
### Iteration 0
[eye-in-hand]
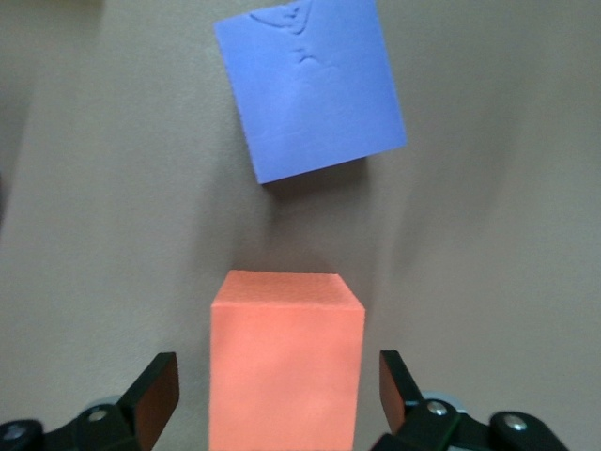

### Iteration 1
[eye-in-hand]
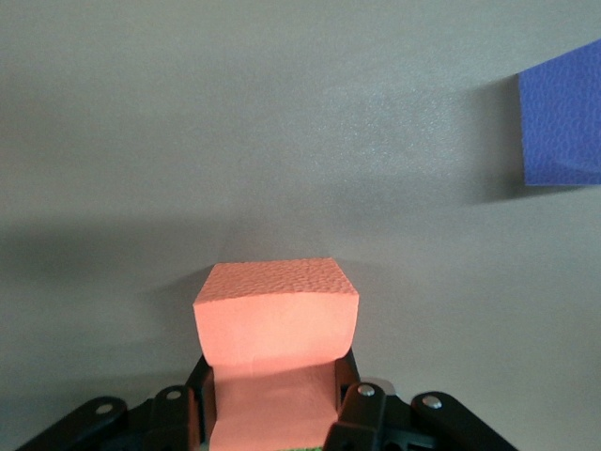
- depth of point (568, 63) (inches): 6.2
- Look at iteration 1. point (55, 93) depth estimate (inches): 6.7
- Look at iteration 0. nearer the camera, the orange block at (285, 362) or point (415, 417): point (415, 417)
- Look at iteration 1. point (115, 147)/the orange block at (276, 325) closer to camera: orange block at (276, 325)
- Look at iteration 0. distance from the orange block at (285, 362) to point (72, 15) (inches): 7.6
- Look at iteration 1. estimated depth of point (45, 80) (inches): 6.7
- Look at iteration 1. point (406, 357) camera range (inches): 8.0
